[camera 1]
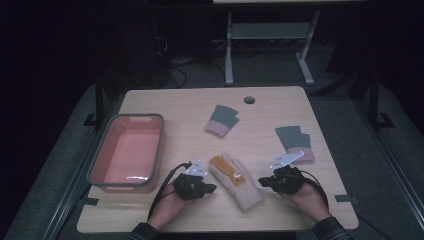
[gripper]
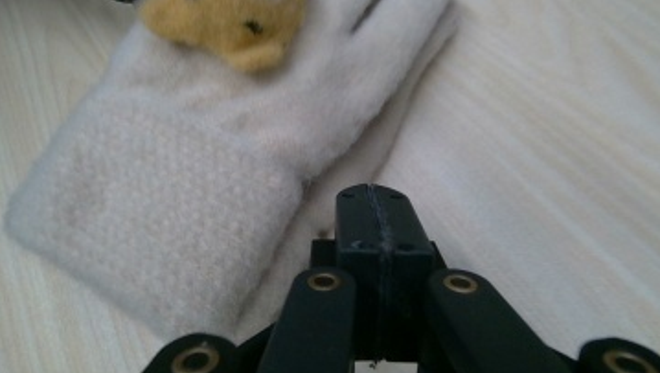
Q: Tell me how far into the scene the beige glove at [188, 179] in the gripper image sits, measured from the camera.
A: 4.9 inches
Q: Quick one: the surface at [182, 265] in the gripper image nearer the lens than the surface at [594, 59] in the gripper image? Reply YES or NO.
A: YES
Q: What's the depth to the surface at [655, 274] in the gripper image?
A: 4.8 inches
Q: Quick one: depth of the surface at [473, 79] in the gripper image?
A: 6.1 inches
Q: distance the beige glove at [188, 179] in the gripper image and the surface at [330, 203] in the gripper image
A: 1.8 inches
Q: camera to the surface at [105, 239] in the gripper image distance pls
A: 4.7 inches
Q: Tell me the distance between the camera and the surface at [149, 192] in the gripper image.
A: 4.8 inches
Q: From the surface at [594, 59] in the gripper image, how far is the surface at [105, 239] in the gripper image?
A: 7.3 inches
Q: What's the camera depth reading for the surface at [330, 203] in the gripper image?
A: 5.0 inches
